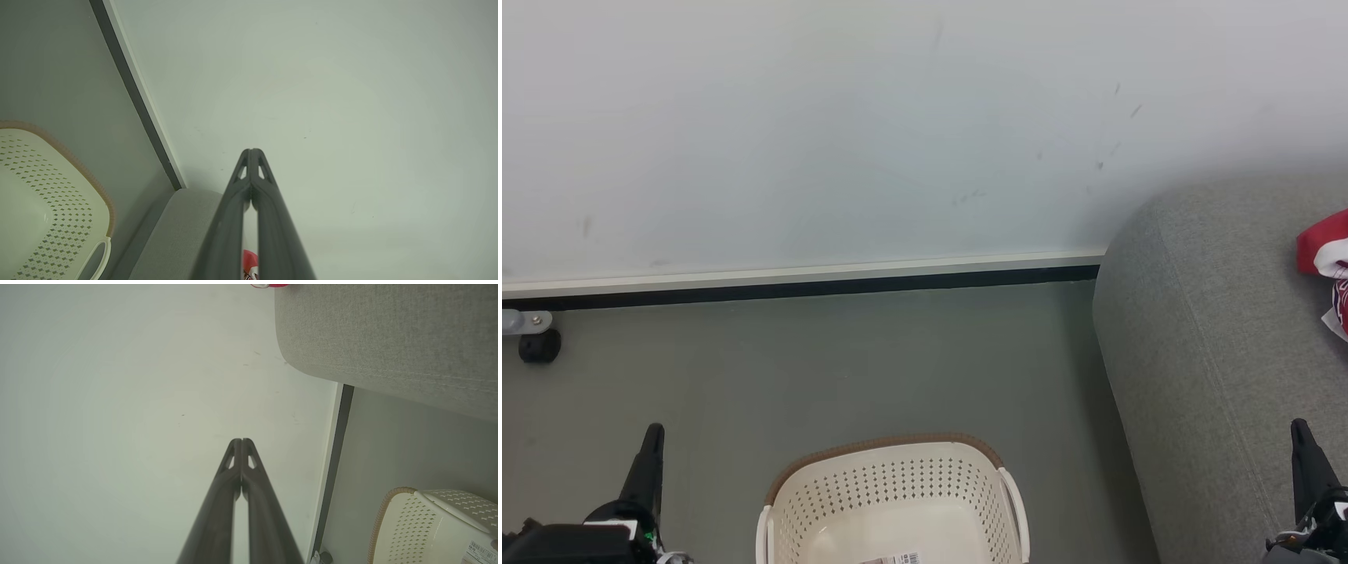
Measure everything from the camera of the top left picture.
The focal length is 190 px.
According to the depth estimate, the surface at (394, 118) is 0.373 m from the camera.
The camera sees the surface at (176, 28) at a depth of 0.386 m.
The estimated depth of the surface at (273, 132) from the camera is 0.451 m.
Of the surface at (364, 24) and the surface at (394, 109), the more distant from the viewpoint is the surface at (394, 109).
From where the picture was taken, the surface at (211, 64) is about 0.407 m away.
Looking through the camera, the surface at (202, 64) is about 0.412 m away.
